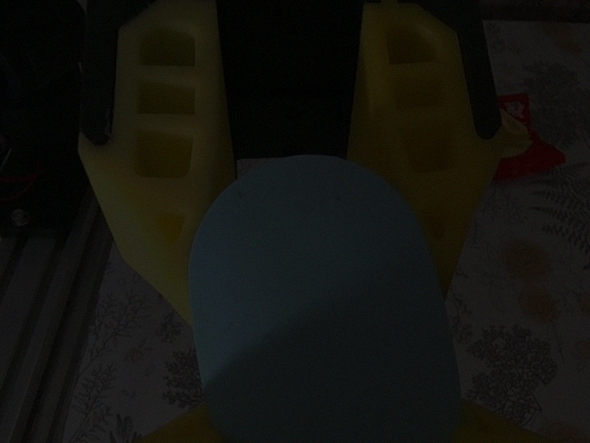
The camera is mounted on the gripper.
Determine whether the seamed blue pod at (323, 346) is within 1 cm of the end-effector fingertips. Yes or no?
no
